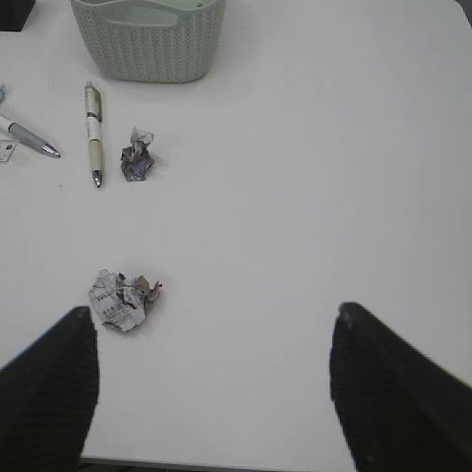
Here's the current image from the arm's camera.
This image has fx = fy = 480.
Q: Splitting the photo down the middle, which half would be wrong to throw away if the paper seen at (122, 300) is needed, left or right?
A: Left.
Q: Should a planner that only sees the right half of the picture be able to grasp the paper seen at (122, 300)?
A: No.
